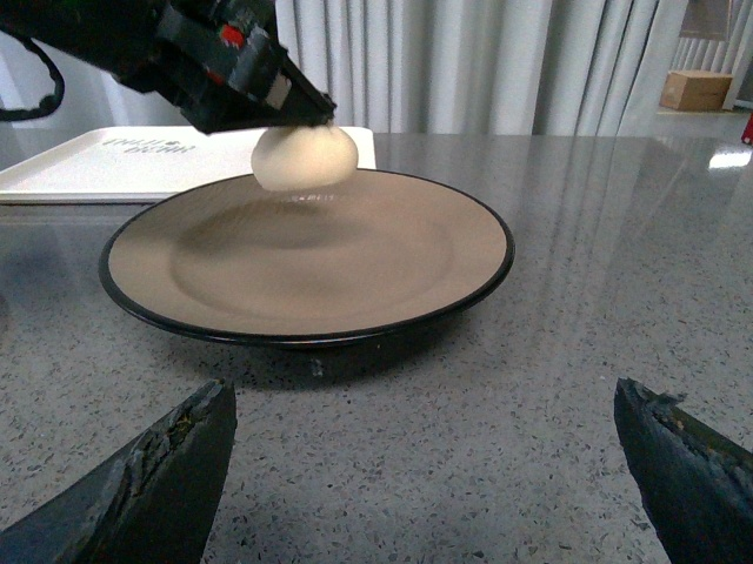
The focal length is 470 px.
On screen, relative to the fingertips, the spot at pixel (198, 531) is lower.
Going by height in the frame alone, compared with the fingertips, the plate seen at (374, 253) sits higher.
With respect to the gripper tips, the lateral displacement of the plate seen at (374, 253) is 0.4 inches to the left.
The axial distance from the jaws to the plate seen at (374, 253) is 7.7 inches.
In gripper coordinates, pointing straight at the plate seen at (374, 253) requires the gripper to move down.
